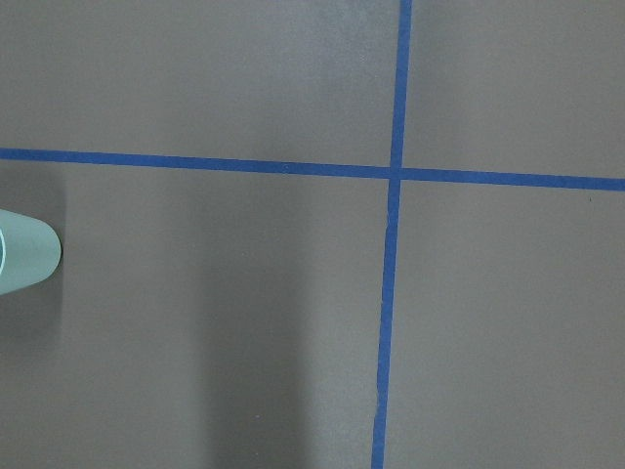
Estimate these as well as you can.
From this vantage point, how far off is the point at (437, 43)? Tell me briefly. Approximately 15.1 inches.
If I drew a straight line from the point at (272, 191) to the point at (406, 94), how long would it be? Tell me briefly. Approximately 5.6 inches.
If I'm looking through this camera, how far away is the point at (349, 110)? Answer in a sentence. That's 15.2 inches.
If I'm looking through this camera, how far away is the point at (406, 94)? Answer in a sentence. Its depth is about 15.1 inches.
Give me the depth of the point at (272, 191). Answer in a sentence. Its depth is about 15.4 inches.
